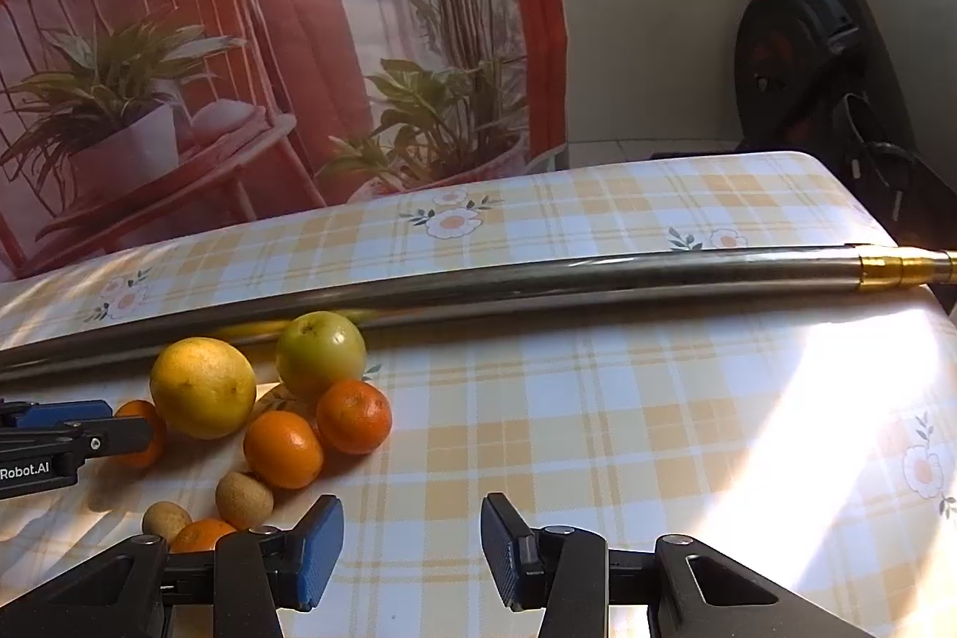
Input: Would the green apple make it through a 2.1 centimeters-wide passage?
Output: no
